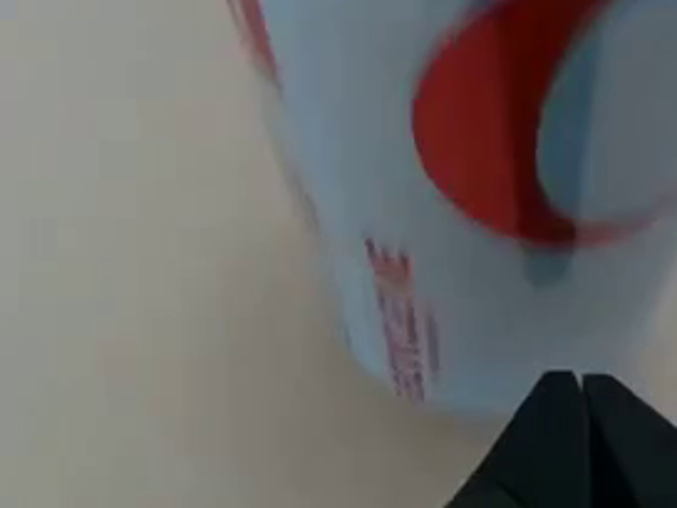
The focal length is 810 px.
Could you estimate how far pixel (641, 415) is from the camera?
Options: 13.2 centimetres | 8.5 centimetres | 20.7 centimetres
8.5 centimetres
In this picture, how far from the camera is pixel (182, 70)?
Options: 41.3 centimetres | 20.8 centimetres | 82.1 centimetres | 10.5 centimetres
20.8 centimetres
So how much further back is pixel (83, 3) than pixel (670, 477), then?
Options: 48.8 centimetres | 15.4 centimetres | 27.4 centimetres
15.4 centimetres
